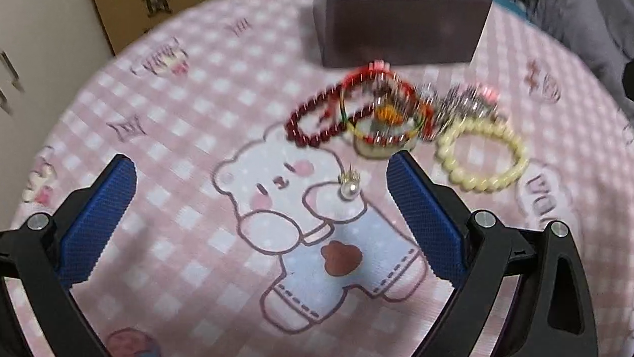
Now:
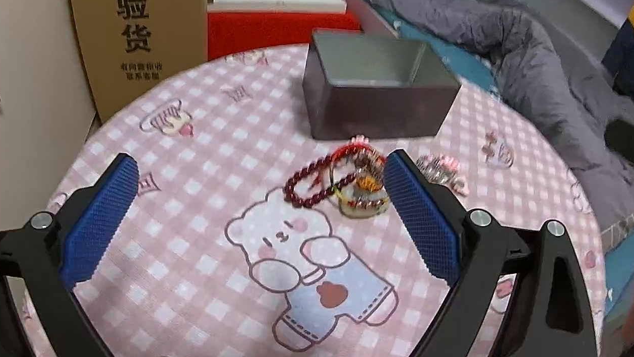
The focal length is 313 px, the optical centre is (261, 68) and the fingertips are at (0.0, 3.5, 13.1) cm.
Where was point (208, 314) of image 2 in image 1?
[184, 279]
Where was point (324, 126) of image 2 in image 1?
[334, 50]
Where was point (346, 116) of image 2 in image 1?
[360, 37]
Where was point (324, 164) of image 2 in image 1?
[335, 94]
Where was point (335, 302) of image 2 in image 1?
[345, 269]
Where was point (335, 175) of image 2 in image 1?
[348, 106]
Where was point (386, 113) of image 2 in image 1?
[408, 35]
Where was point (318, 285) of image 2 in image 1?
[323, 245]
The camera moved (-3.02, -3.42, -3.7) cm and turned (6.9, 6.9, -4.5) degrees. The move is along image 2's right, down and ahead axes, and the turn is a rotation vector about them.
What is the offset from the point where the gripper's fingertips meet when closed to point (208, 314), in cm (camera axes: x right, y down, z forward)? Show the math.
Same point in image 1: (184, 279)
Lens distortion: significant, but it mostly cancels in the depth
Corrected for the turn = (184, 279) rotated by (-6.9, -6.9, 4.5) degrees = (112, 341)
Disparity in x = 112 - 208 = -96 px
Pixels from centre = 112 - 261 = -149 px
Depth = (focal length * move right - pixels from centre * move ahead) / disparity = (313 * (-3.02) - (-149) * (-3.7)) / (-96) = (-945.26 - 551.3) / (-96) = -1496.56 / (-96) = 15.6 cm
Right of the camera ~ -3.5 cm
Down from the camera ~ 16.3 cm
From the fingertips = (right, down, depth) - fingertips = (-3.5, 16.3, 15.6) - (0.0, 3.5, 13.1) = (-3.5, 12.8, 2.5) cm
Is that point where the fingertips would close? no
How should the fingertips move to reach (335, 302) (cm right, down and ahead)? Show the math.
Same point in image 1: (345, 269)
Lens distortion: too large to triangulate
Depth ~ 15.9 cm
Right of the camera ~ 4.9 cm
Down from the camera ~ 15.5 cm
From the fingertips = (right, down, depth) - fingertips = (4.9, 15.5, 15.9) - (0.0, 3.5, 13.1) = (4.9, 12.0, 2.8) cm
Is that point where the fingertips would close? no
